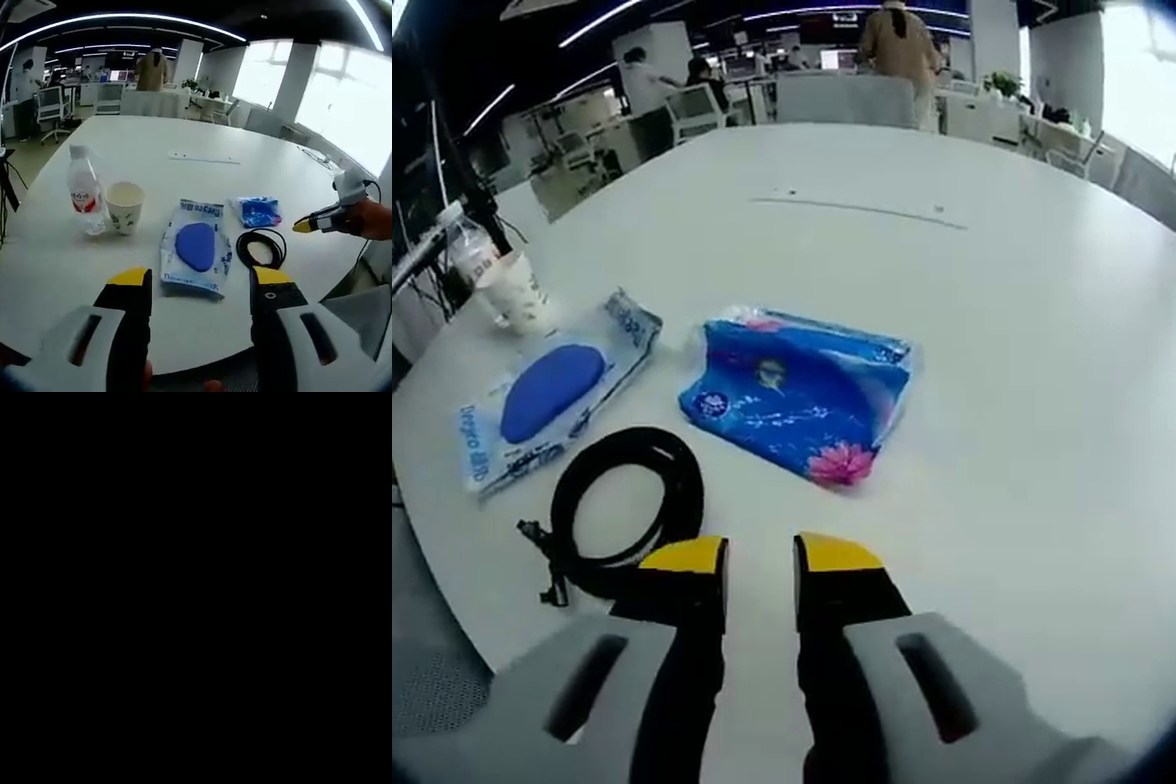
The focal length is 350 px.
Question: Which one's nearer, point column 835, row 384 or the paper cup at pixel column 514, row 291?
A: point column 835, row 384
B: the paper cup at pixel column 514, row 291
Answer: A

Question: Which one's nearer, point column 487, row 384 or point column 526, row 172?
A: point column 487, row 384
B: point column 526, row 172
Answer: A

Question: Which one's nearer, the blue floral tissue pack at pixel column 797, row 393 or point column 993, row 544?
A: the blue floral tissue pack at pixel column 797, row 393
B: point column 993, row 544
Answer: B

Question: Which one's nearer, the wet-wipe pack at pixel column 548, row 397 or point column 917, row 257?
A: point column 917, row 257
B: the wet-wipe pack at pixel column 548, row 397
Answer: B

Question: Which one's nearer, point column 683, row 444 or point column 775, row 164?
A: point column 775, row 164
B: point column 683, row 444
Answer: B

Question: Distance from the wet-wipe pack at pixel column 548, row 397 to the paper cup at pixel column 514, row 291?
A: 9.1 in
B: 3.5 in
C: 5.6 in
Answer: C

